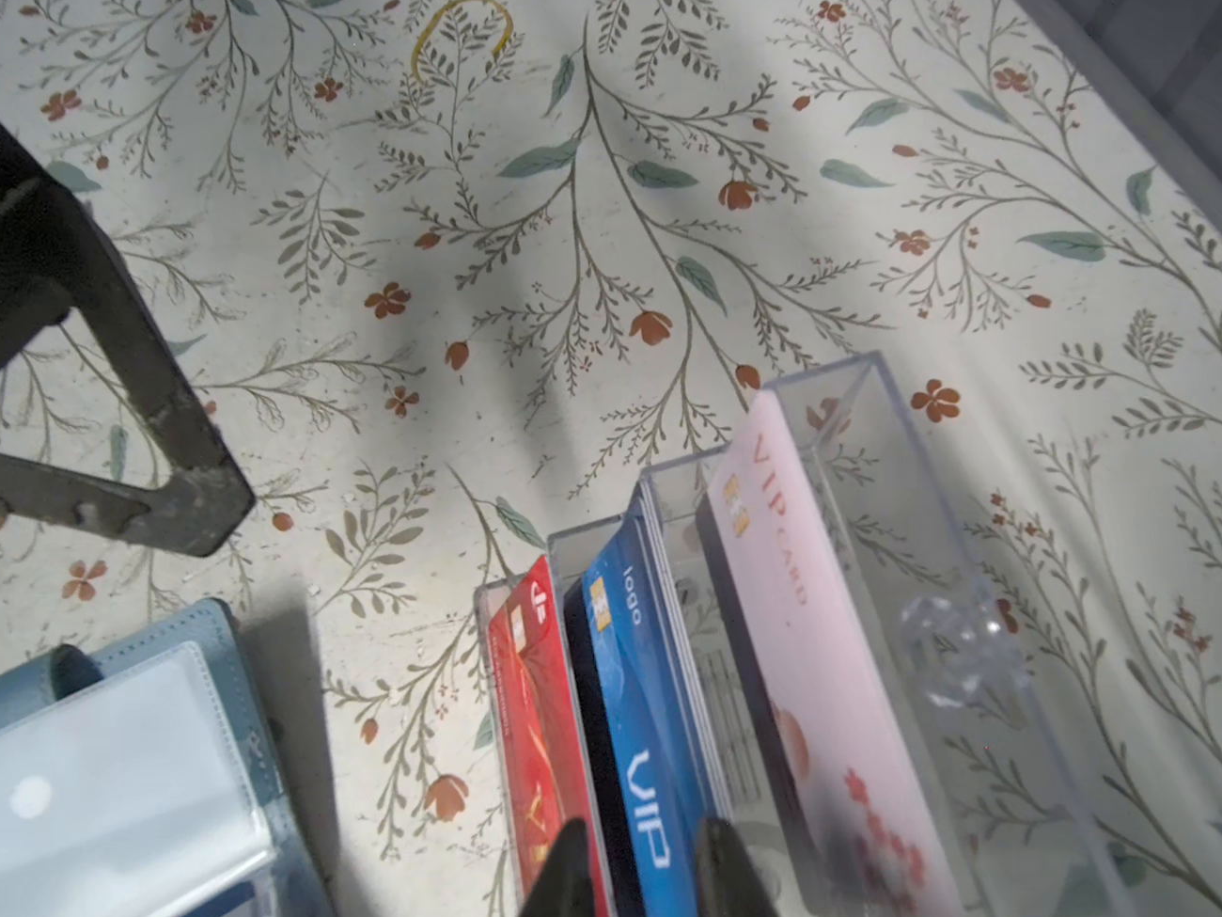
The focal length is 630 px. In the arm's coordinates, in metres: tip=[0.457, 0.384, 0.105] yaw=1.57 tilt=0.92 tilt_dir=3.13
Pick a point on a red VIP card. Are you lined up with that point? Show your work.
Red VIP card: at (541, 726)
Where the gripper would land, going straight down: (640, 847)
Error right in the picture ≈ -0.024 m
Error up in the picture ≈ 0.024 m
Picture right, in the arm's axes = (cos(yaw), sin(yaw)) = (cos(1.57), sin(1.57)) = (0.001, 1.000)
Picture up, in the arm's axes = (-sin(yaw), cos(yaw)) = (-1.000, 0.001)
Move = error right × picture right + error up × picture up = -0.024 × (0.001, 1.000) + 0.024 × (-1.000, 0.001) = (-0.024, -0.024) m
New position = tip + move = (0.457, 0.384) + (-0.024, -0.024) = (0.433, 0.360) m
Distance to move = √((-0.024)² + (-0.024)²) = 0.034 m
Lined up (within 0.02 m)? 0.034 ≥ 0.02, so no
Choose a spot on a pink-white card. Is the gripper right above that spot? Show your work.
Pink-white card: at (814, 688)
Where the gripper would land, going straight down: (640, 847)
Error right in the picture ≈ 0.031 m
Error up in the picture ≈ 0.024 m
Picture right, in the arm's axes = (cos(yaw), sin(yaw)) = (cos(1.57), sin(1.57)) = (0.001, 1.000)
Picture up, in the arm's axes = (-sin(yaw), cos(yaw)) = (-1.000, 0.001)
Move = error right × picture right + error up × picture up = 0.031 × (0.001, 1.000) + 0.024 × (-1.000, 0.001) = (-0.024, 0.031) m
New position = tip + move = (0.457, 0.384) + (-0.024, 0.031) = (0.433, 0.415) m
Distance to move = √((-0.024)² + 0.031²) = 0.039 m
Lined up (within 0.02 m)? 0.039 ≥ 0.02, so no
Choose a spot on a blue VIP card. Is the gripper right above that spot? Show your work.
Blue VIP card: at (645, 726)
Where the gripper would land, going straight down: (640, 847)
Error right in the picture ≈ 0.001 m
Error up in the picture ≈ 0.021 m
Picture right, in the arm's axes = (cos(yaw), sin(yaw)) = (cos(1.57), sin(1.57)) = (0.001, 1.000)
Picture up, in the arm's axes = (-sin(yaw), cos(yaw)) = (-1.000, 0.001)
Move = error right × picture right + error up × picture up = 0.001 × (0.001, 1.000) + 0.021 × (-1.000, 0.001) = (-0.021, 0.001) m
New position = tip + move = (0.457, 0.384) + (-0.021, 0.001) = (0.436, 0.385) m
Distance to move = √((-0.021)² + 0.001²) = 0.021 m
Lined up (within 0.02 m)? 0.021 ≥ 0.02, so no
